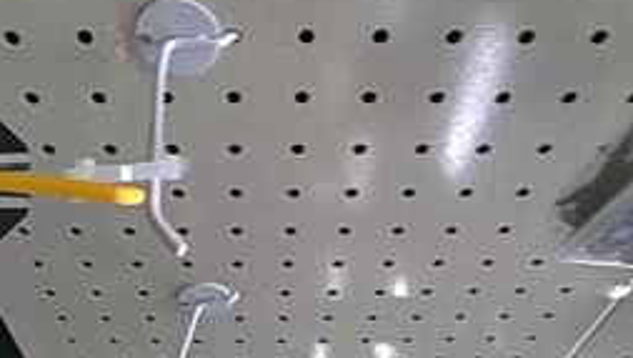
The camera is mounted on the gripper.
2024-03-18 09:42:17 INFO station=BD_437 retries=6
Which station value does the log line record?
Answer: BD_437
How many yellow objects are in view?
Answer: one
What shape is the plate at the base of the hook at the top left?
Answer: round
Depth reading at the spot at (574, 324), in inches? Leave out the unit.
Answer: 15
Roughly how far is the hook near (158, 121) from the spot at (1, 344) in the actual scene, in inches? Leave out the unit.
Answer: 17
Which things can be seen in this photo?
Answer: pegboard, metal hooks, yellow rod, clear plastic
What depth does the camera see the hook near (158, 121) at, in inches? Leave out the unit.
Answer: 7
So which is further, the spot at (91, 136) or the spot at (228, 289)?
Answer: spot at (228, 289)
